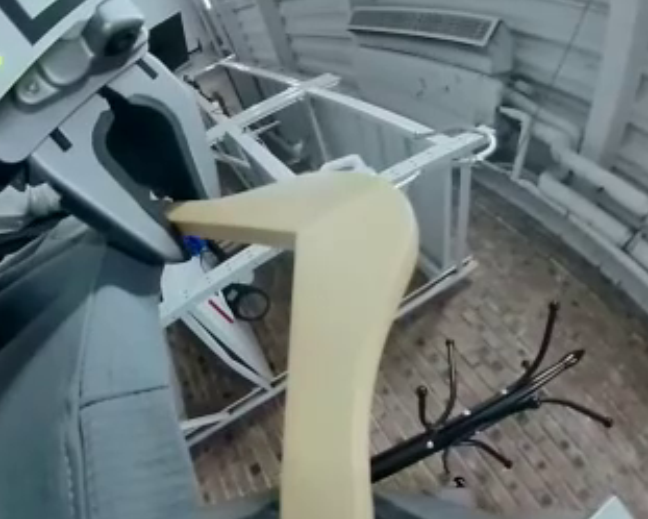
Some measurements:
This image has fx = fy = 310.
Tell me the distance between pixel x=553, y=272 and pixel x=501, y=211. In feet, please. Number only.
1.4
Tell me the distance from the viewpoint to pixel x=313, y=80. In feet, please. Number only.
5.0
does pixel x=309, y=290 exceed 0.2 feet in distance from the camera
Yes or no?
yes
